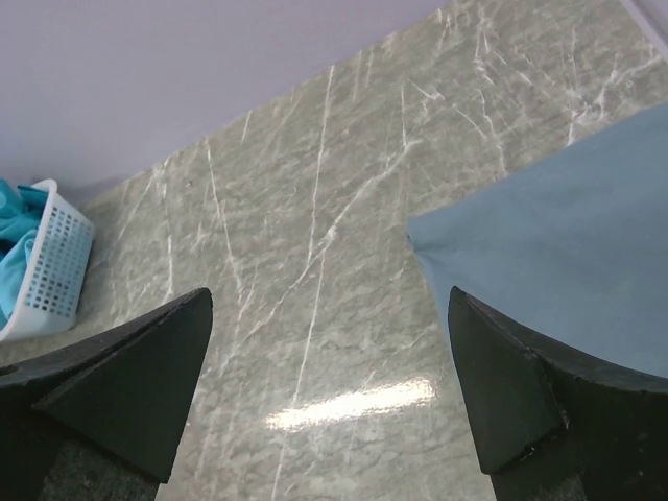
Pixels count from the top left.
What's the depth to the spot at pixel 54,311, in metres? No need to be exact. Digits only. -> 0.62
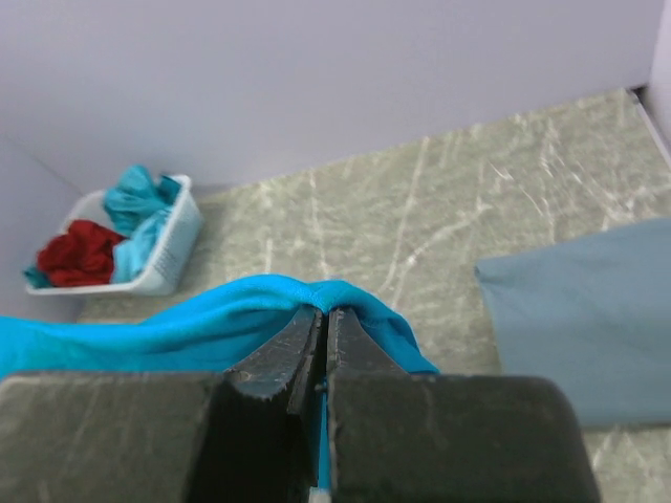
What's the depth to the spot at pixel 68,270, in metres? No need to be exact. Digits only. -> 0.78
